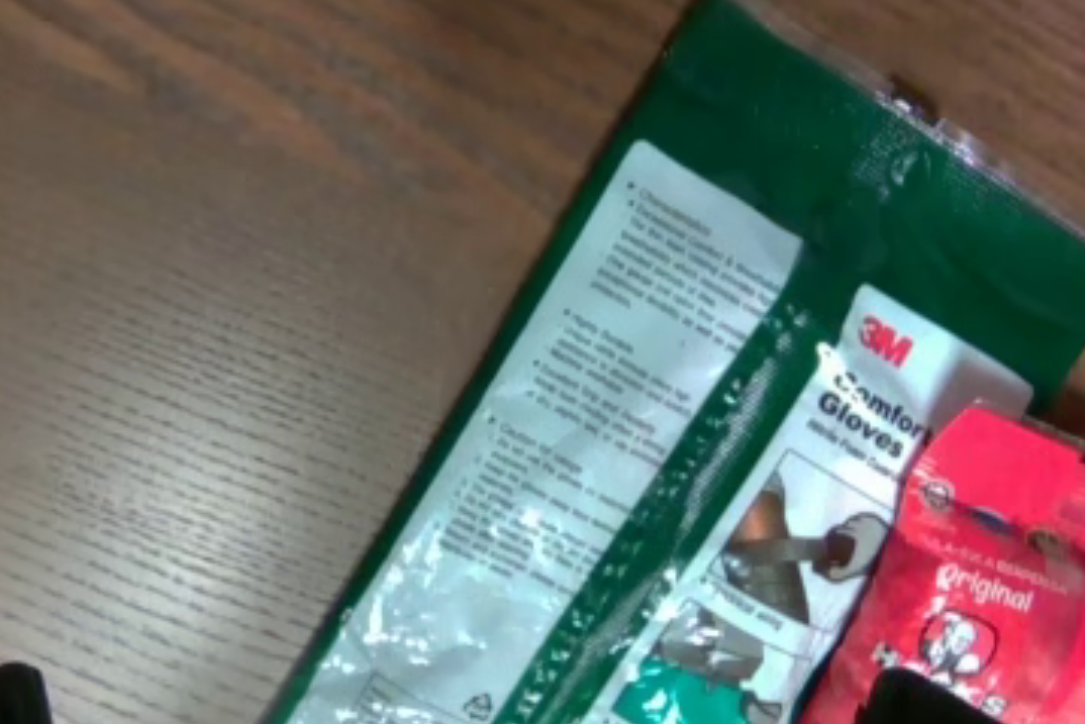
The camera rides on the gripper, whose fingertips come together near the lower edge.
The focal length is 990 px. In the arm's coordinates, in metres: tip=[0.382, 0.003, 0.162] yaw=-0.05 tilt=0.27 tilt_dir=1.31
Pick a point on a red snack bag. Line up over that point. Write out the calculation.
Red snack bag: pixel (1068, 595)
Where the gripper would land: (406, 378)
Gap right in the image ~ 0.169 m
Gap up in the image ~ -0.050 m
Image right, in the arm's axes = (cos(yaw), sin(yaw)) = (cos(-0.05), sin(-0.05)) = (0.999, -0.050)
Image up, in the arm's axes = (-sin(yaw), cos(yaw)) = (0.050, 0.999)
Move = gap right * image right + gap up * image up = 0.169 * (0.999, -0.050) + (-0.050) * (0.050, 0.999) = (0.166, -0.058) m
Target = tip + move = (0.382, 0.003) + (0.166, -0.058) = (0.548, -0.055) m
Distance to move = sqrt(0.166**2 + (-0.058)**2) = 0.176 m
Already lined up (within 0.02 m)? 0.176 >= 0.02, so no
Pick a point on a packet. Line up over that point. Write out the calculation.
Packet: pixel (798, 286)
Where the gripper would land: (406, 378)
Gap right in the image ~ 0.100 m
Gap up in the image ~ 0.027 m
Image right, in the arm's axes = (cos(yaw), sin(yaw)) = (cos(-0.05), sin(-0.05)) = (0.999, -0.050)
Image up, in the arm's axes = (-sin(yaw), cos(yaw)) = (0.050, 0.999)
Move = gap right * image right + gap up * image up = 0.100 * (0.999, -0.050) + 0.027 * (0.050, 0.999) = (0.101, 0.022) m
Target = tip + move = (0.382, 0.003) + (0.101, 0.022) = (0.483, 0.025) m
Distance to move = sqrt(0.101**2 + 0.022**2) = 0.103 m
Already lined up (within 0.02 m)? 0.103 >= 0.02, so no
